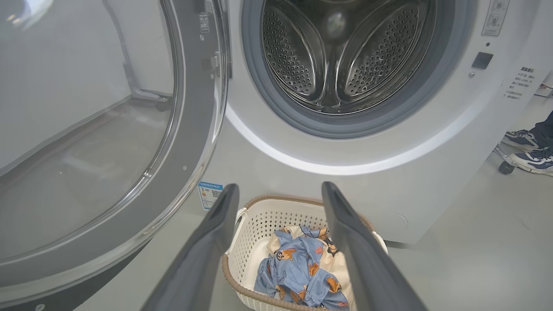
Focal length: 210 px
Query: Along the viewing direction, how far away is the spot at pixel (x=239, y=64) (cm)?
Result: Around 36.9 centimeters.
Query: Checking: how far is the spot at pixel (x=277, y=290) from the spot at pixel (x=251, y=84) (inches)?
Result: Around 15.3 inches.
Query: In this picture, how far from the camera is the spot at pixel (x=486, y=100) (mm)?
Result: Around 323 millimeters.
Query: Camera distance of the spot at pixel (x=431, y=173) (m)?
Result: Around 0.407 meters.
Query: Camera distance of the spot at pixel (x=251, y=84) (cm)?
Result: Around 38.7 centimeters.
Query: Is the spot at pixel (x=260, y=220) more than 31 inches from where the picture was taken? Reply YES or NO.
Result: NO.
